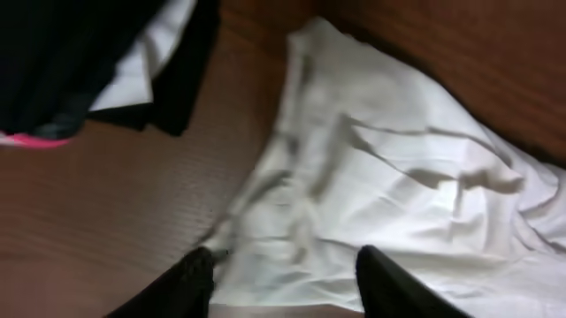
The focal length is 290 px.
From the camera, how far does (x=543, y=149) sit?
0.245 metres

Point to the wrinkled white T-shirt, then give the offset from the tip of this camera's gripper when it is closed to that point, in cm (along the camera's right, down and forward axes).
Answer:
[398,177], offset (9.0, -2.0, 13.0)

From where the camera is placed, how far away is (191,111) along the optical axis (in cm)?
21.1

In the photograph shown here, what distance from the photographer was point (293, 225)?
0.232 m

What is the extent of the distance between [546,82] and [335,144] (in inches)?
7.26

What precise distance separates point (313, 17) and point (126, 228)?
0.214m

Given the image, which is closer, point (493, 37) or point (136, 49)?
point (136, 49)

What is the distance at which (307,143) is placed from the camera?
22.1cm

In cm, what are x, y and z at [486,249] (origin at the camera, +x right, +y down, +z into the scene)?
(16.6, 7.4, 23.3)

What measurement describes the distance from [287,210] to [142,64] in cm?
14.3

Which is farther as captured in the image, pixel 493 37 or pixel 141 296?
pixel 493 37

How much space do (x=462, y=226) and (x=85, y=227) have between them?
296mm

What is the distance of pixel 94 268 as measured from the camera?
223 mm

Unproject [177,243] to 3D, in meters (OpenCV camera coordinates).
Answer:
(-0.085, 0.066, 0.227)

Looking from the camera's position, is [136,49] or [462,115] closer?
[136,49]

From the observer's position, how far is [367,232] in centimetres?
22.9

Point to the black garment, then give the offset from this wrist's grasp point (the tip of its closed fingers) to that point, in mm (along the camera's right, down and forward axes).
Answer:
(71, 63), offset (-98, -78, 36)

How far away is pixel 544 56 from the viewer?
0.231 m

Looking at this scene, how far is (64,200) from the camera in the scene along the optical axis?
0.213m
